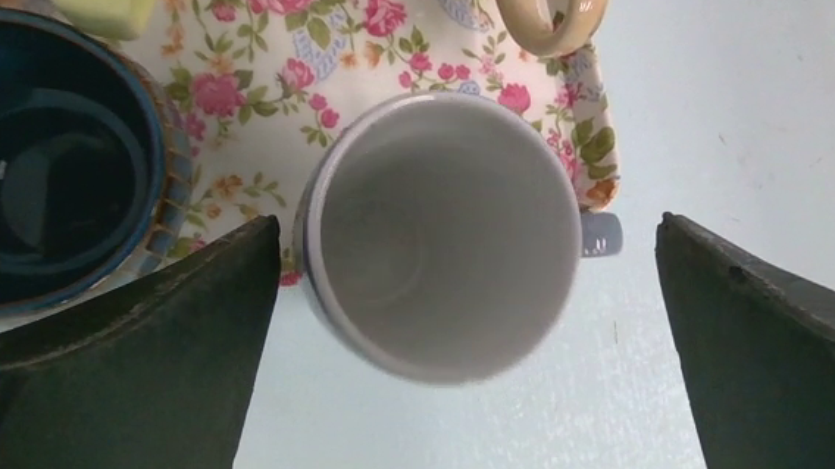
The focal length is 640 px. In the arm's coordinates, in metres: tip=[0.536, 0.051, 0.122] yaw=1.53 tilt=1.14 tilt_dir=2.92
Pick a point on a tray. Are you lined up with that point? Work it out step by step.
Tray: pixel (300, 33)
Spot straight below the gripper: (397, 253)
Gap right in the picture ≈ -0.033 m
Gap up in the picture ≈ 0.085 m
Picture right, in the arm's axes = (cos(yaw), sin(yaw)) = (cos(1.53), sin(1.53)) = (0.041, 0.999)
Picture up, in the arm's axes = (-sin(yaw), cos(yaw)) = (-0.999, 0.041)
Move = gap right × picture right + gap up × picture up = -0.033 × (0.041, 0.999) + 0.085 × (-0.999, 0.041) = (-0.086, -0.029) m
Goal = tip + move = (0.536, 0.051) + (-0.086, -0.029) = (0.450, 0.022) m
Length of the move = √((-0.086)² + (-0.029)²) = 0.091 m
Lined up (within 0.02 m)? 0.091 ≥ 0.02, so no
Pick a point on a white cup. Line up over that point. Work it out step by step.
White cup: pixel (438, 213)
Spot straight below the gripper: (397, 253)
Gap right in the picture ≈ 0.008 m
Gap up in the picture ≈ 0.010 m
Picture right, in the arm's axes = (cos(yaw), sin(yaw)) = (cos(1.53), sin(1.53)) = (0.041, 0.999)
Picture up, in the arm's axes = (-sin(yaw), cos(yaw)) = (-0.999, 0.041)
Move = gap right × picture right + gap up × picture up = 0.008 × (0.041, 0.999) + 0.010 × (-0.999, 0.041) = (-0.010, 0.008) m
Goal = tip + move = (0.536, 0.051) + (-0.010, 0.008) = (0.526, 0.059) m
Length of the move = √((-0.010)² + 0.008²) = 0.013 m
Lined up before the move (within 0.02 m)? 0.013 < 0.02, so yes
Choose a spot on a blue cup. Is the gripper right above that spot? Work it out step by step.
Blue cup: pixel (19, 147)
Spot straight below the gripper: (397, 253)
Gap right in the picture ≈ -0.117 m
Gap up in the picture ≈ 0.031 m
Picture right, in the arm's axes = (cos(yaw), sin(yaw)) = (cos(1.53), sin(1.53)) = (0.041, 0.999)
Picture up, in the arm's axes = (-sin(yaw), cos(yaw)) = (-0.999, 0.041)
Move = gap right × picture right + gap up × picture up = -0.117 × (0.041, 0.999) + 0.031 × (-0.999, 0.041) = (-0.036, -0.116) m
Goal = tip + move = (0.536, 0.051) + (-0.036, -0.116) = (0.500, -0.065) m
Length of the move = √((-0.036)² + (-0.116)²) = 0.121 m
Lined up (within 0.02 m)? 0.121 ≥ 0.02, so no
